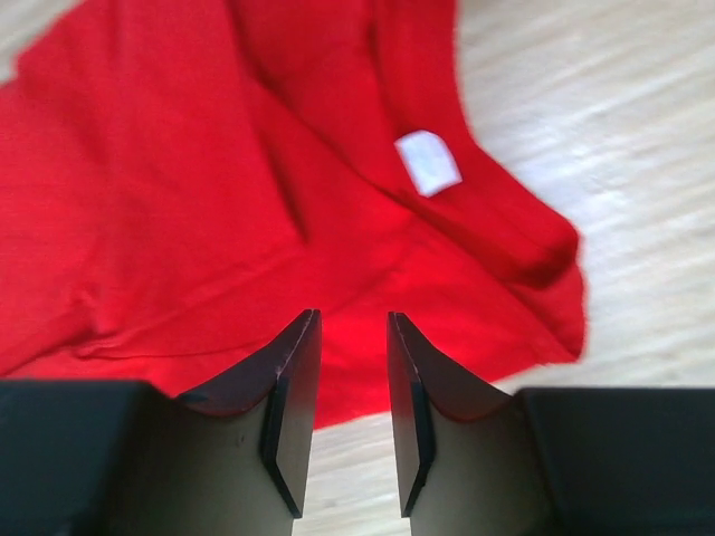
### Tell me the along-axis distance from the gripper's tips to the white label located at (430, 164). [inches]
Around 2.8 in

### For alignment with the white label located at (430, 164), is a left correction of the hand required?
No

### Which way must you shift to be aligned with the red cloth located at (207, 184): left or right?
Left

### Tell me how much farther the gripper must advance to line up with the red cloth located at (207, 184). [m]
Around 0.079 m

